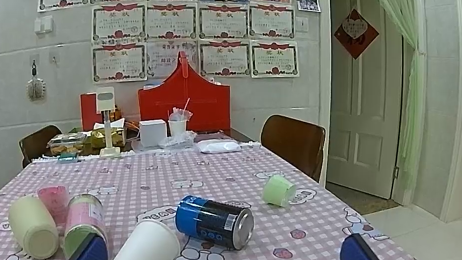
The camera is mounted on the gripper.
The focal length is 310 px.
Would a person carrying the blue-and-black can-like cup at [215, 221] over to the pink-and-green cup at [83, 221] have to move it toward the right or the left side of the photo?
left
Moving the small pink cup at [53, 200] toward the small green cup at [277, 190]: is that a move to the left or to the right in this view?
right
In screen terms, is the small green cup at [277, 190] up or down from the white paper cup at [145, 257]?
up
